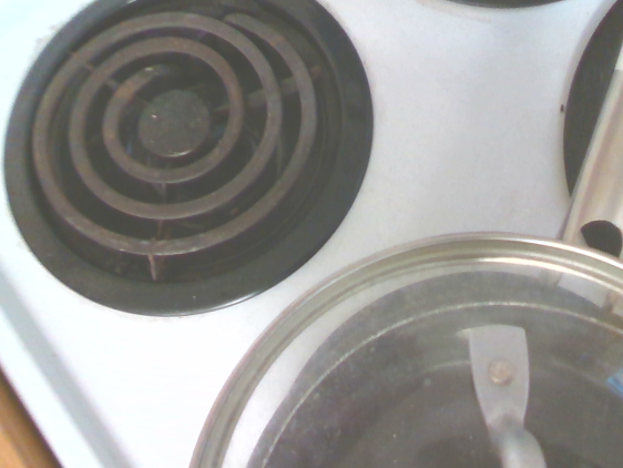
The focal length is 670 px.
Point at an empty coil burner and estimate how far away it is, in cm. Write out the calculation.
Position in the image: (179, 139)
Edge pixels: (7, 148), (369, 148)
Apparent size = 369 - 7 = 362 px
Actual size ≈ 18.1 cm
Distance from the camera = focal length · actual size / apparent size = 670 · 18.1 / 362 = 33.5 cm
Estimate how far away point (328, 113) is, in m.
0.33
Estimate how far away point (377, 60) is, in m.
0.34
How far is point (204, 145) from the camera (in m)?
0.33
